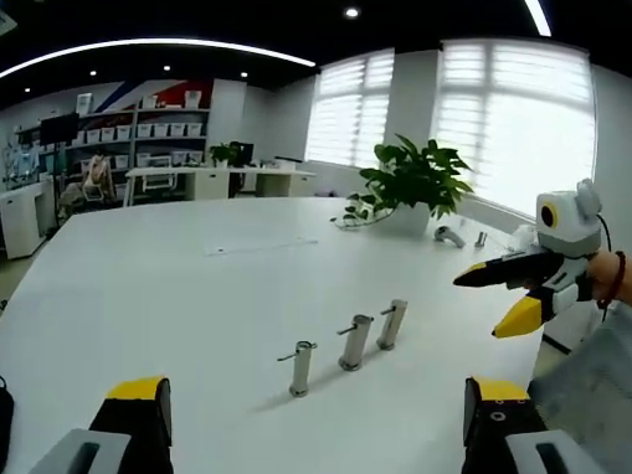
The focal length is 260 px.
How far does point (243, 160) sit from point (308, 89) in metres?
2.00

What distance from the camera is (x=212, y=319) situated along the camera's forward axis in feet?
1.03

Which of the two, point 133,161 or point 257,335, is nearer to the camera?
point 257,335

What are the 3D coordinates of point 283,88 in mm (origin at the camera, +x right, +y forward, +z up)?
(-673, 4992, 3216)

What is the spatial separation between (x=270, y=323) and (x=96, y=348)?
23.5 centimetres

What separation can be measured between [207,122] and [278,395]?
211.41 inches

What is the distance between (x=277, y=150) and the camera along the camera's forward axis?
5.21 m

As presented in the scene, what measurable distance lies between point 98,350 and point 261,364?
0.20 meters

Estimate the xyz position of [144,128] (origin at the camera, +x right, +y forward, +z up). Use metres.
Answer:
(-3.133, 3.826, 2.122)

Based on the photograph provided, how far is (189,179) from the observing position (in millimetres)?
3035

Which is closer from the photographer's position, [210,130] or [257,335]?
[257,335]

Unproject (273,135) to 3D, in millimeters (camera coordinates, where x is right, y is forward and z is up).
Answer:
(-892, 5331, 2196)

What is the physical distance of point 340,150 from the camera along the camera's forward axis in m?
3.81

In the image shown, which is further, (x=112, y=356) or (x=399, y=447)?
(x=112, y=356)

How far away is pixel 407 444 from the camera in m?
0.17

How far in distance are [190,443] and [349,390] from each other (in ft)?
0.54

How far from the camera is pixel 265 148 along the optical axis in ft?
17.93

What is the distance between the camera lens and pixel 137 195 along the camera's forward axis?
3.40m

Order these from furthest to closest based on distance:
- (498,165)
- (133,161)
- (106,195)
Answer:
(133,161) > (106,195) > (498,165)

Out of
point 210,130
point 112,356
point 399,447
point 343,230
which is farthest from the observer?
point 210,130

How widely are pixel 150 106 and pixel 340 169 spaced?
3.79 metres

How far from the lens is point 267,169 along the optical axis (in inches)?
134.20

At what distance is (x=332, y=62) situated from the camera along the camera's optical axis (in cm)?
374.7
